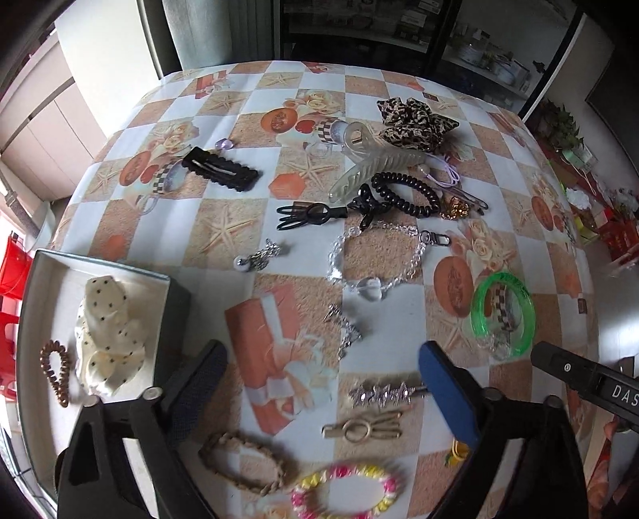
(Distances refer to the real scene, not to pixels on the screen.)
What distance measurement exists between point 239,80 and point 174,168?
0.197 metres

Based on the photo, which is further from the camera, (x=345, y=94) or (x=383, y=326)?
(x=345, y=94)

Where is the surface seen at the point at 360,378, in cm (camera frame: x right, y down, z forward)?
(2.6, 7.1, 15.5)

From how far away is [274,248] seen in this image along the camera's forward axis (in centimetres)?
18.0

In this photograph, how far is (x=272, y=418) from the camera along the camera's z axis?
5.59 inches

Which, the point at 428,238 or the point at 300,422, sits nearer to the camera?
the point at 300,422

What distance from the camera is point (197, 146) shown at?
20.0 cm

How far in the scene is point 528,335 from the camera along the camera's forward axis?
0.160 metres

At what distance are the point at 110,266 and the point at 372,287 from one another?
201 mm

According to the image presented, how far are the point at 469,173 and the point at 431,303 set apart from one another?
17.1 cm

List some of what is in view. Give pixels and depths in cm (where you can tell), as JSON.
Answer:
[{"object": "clear bead bracelet", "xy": [372, 260]}, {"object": "box", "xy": [48, 264]}, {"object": "pink-yellow bracelet", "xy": [346, 493]}, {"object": "black coil tie", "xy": [405, 194]}, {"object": "black snap clip", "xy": [221, 169], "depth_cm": 20.2}, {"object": "green bangle", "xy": [502, 313]}]

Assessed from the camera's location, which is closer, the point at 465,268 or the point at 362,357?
the point at 362,357

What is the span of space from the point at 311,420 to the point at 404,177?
0.700 ft

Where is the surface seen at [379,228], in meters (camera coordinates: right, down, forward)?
(0.046, -0.036, 0.195)

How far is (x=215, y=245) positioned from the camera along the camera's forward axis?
181 mm

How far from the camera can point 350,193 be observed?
0.203 meters

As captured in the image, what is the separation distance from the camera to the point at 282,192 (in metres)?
0.201

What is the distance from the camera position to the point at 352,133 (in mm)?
201
